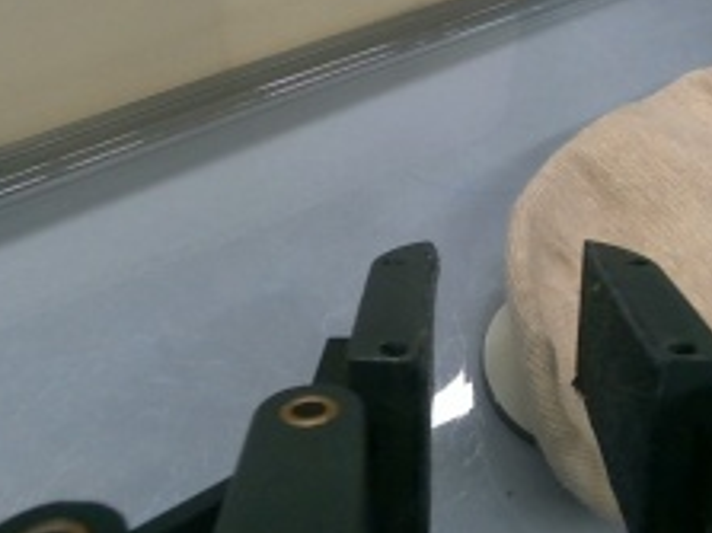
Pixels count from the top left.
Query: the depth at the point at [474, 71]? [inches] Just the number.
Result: 7.2
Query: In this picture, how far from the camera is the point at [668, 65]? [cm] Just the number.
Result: 18.6
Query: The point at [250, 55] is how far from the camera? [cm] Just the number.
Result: 17.6
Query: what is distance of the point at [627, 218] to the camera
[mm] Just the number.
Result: 134
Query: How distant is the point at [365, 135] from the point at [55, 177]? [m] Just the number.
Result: 0.070
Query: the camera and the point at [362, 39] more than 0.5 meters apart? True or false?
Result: False.
